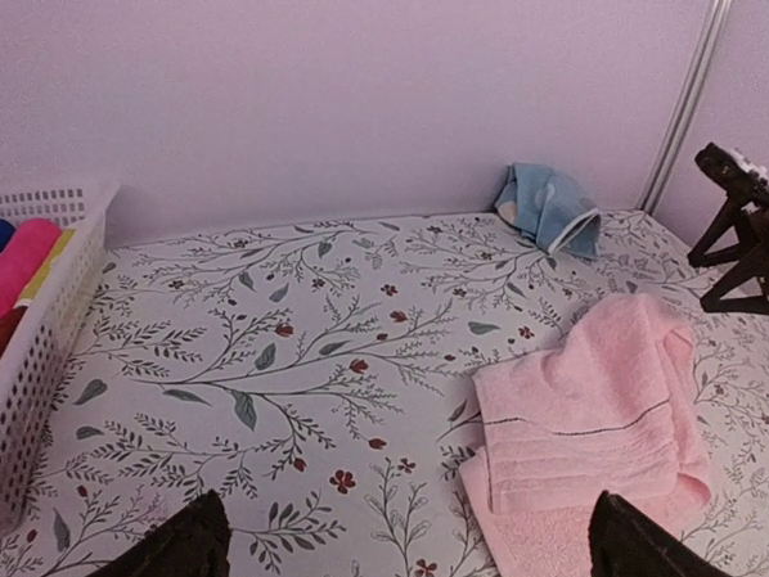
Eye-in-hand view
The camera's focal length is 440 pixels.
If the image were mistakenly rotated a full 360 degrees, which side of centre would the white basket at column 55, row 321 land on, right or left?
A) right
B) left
B
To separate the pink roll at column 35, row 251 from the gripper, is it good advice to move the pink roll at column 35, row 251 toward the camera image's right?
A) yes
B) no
B
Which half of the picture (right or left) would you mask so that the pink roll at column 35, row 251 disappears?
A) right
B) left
B
